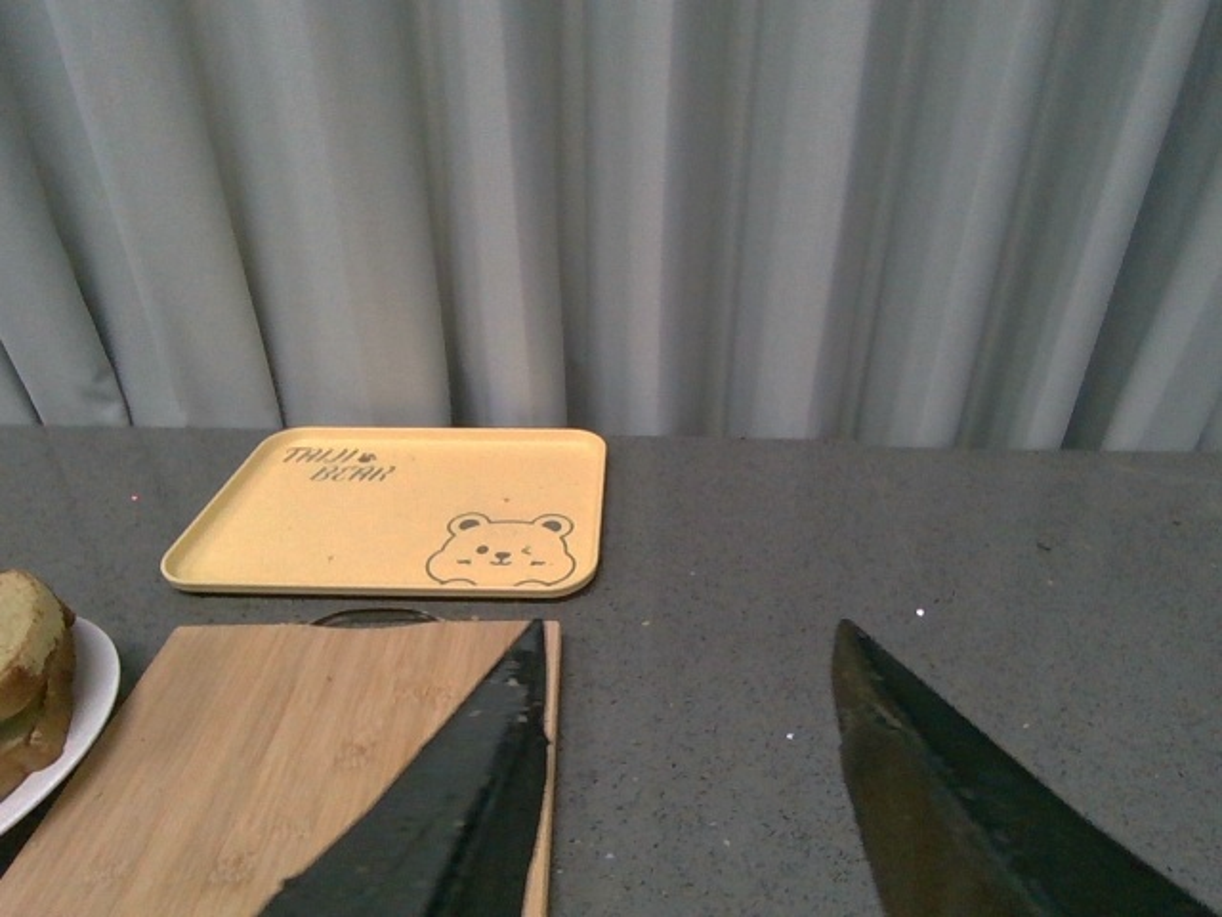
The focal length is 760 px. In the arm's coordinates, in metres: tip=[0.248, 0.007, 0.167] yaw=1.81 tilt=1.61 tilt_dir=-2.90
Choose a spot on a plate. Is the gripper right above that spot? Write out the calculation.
Plate: pixel (96, 686)
Going straight down, the gripper lands: below the image
Offset right in the image ≈ -0.300 m
Offset up in the image ≈ 0.231 m
Image right, in the arm's axes = (cos(yaw), sin(yaw)) = (cos(1.81), sin(1.81)) = (-0.237, 0.972)
Image up, in the arm's axes = (-sin(yaw), cos(yaw)) = (-0.972, -0.237)
Move = offset right × image right + offset up × image up = -0.300 × (-0.237, 0.972) + 0.231 × (-0.972, -0.237) = (-0.153, -0.346) m
New position = tip + move = (0.248, 0.007) + (-0.153, -0.346) = (0.095, -0.339) m
Distance to move = √((-0.153)² + (-0.346)²) = 0.378 m
Lined up (within 0.02 m)? 0.378 ≥ 0.02, so no
